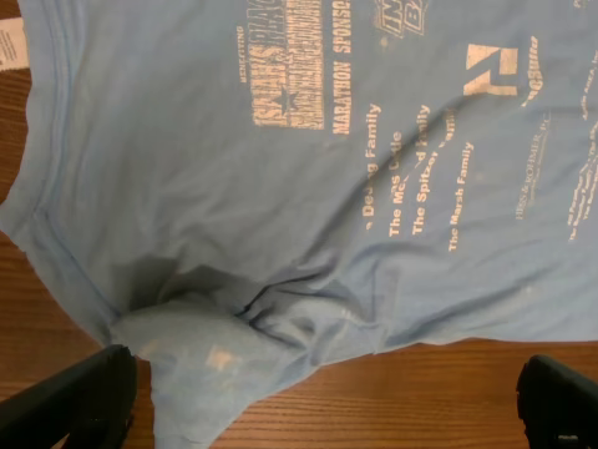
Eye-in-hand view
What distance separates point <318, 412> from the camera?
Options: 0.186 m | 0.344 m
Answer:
0.344 m
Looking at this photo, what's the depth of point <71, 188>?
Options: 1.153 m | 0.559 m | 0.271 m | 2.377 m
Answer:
0.271 m
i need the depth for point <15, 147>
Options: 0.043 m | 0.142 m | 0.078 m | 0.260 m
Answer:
0.260 m
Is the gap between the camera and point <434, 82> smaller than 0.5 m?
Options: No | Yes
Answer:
Yes
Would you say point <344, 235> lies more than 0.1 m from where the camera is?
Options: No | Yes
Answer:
Yes
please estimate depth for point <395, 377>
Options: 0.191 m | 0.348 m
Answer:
0.348 m
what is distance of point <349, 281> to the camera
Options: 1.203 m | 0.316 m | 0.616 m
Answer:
0.316 m
